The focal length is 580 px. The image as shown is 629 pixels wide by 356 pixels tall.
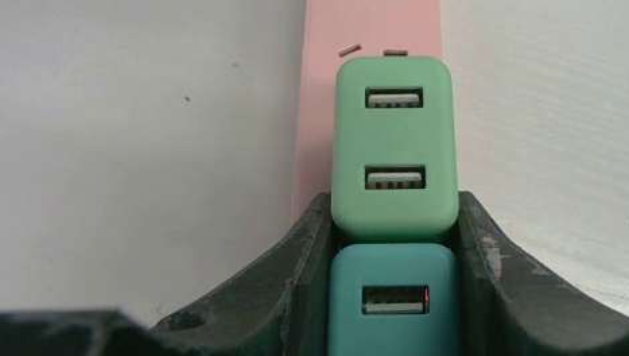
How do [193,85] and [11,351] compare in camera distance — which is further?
[193,85]

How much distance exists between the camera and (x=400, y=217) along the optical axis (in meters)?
0.113

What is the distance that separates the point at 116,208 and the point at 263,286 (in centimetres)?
11.9

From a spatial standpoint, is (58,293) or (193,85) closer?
(58,293)

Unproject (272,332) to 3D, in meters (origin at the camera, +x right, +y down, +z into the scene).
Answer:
(-0.004, 0.018, 0.071)

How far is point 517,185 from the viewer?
0.629 feet

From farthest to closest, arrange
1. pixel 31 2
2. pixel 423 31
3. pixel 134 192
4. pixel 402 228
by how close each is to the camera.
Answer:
pixel 31 2 → pixel 134 192 → pixel 423 31 → pixel 402 228

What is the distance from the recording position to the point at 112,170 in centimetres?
20.1

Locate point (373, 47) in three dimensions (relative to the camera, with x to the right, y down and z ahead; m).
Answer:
(0.018, -0.040, 0.177)

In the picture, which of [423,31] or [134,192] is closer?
[423,31]

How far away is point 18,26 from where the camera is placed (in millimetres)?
222

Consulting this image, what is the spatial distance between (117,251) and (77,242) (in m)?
0.013

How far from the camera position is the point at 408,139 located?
0.388 feet

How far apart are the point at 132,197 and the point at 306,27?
0.078 m

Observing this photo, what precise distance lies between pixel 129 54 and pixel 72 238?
0.217 feet

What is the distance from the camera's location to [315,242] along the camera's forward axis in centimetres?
11.0

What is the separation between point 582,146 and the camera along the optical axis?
0.639 feet

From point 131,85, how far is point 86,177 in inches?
1.37

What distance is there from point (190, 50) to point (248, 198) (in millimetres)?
61

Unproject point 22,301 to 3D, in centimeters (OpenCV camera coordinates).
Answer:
(-8.4, 3.6, 18.9)

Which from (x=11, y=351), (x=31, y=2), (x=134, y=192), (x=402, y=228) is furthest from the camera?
(x=31, y=2)

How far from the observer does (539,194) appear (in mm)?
190

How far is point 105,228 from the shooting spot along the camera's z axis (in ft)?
0.640
